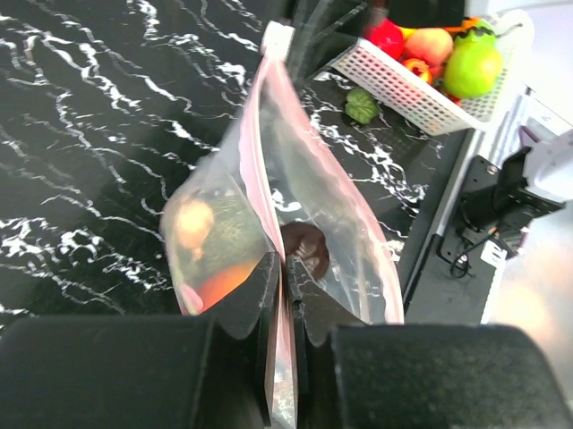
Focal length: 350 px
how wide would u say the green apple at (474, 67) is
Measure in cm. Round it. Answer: ~7 centimetres
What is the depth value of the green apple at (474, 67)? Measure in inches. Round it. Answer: ~20 inches
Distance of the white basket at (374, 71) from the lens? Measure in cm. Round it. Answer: ~50 centimetres
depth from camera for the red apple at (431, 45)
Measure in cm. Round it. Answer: ~52 centimetres
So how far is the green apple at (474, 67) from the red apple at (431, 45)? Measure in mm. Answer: ~73 millimetres
